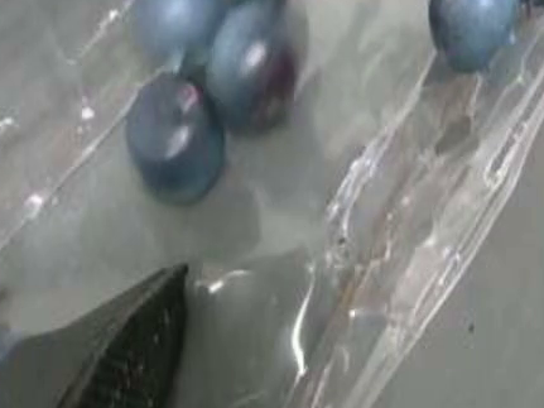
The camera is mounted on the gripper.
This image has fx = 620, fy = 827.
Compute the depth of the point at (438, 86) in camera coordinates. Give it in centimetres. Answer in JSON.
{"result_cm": 14.3}
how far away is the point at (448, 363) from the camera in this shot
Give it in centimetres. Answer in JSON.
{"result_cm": 11.6}
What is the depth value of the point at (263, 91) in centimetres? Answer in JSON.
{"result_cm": 13.4}
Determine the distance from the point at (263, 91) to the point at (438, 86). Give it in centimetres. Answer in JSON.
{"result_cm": 4.2}
